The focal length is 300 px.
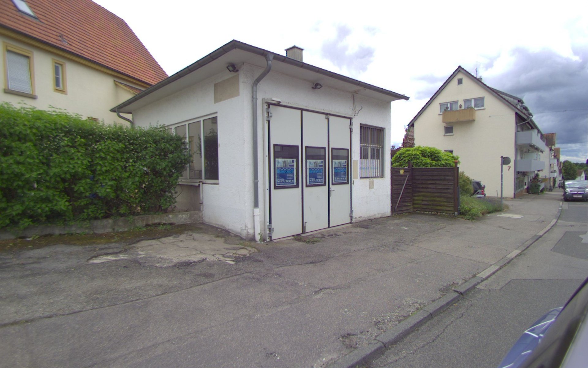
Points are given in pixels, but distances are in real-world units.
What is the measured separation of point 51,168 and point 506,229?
12.2 metres

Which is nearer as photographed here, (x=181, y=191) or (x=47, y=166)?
(x=47, y=166)

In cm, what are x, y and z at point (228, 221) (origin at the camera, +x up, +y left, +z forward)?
(-100, 153, 759)

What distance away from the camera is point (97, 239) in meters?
6.46

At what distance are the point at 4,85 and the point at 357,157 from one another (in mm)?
13823

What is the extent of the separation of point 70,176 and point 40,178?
1.70 ft

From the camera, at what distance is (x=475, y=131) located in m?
32.9

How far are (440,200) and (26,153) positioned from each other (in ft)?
43.1

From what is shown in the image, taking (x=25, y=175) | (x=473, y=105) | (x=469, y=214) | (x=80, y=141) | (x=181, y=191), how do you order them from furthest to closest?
1. (x=473, y=105)
2. (x=469, y=214)
3. (x=181, y=191)
4. (x=80, y=141)
5. (x=25, y=175)

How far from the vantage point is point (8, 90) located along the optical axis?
39.2 feet

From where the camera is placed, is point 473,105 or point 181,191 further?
point 473,105

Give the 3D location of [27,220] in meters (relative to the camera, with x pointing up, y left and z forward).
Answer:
(-0.79, 5.42, 6.28)

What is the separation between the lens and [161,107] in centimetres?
1036

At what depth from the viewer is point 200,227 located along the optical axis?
25.4 ft

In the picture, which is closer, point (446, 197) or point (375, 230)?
point (375, 230)

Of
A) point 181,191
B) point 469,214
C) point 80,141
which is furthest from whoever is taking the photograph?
point 469,214

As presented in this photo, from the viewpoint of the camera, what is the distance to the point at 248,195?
7.02 metres

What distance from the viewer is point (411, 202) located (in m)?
12.8

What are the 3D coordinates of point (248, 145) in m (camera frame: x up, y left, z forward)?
(0.76, 0.96, 6.98)

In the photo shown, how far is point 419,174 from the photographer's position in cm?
1299

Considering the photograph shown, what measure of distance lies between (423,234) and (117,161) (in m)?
7.94

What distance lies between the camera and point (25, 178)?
6145mm

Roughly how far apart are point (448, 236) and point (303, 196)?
3.94m
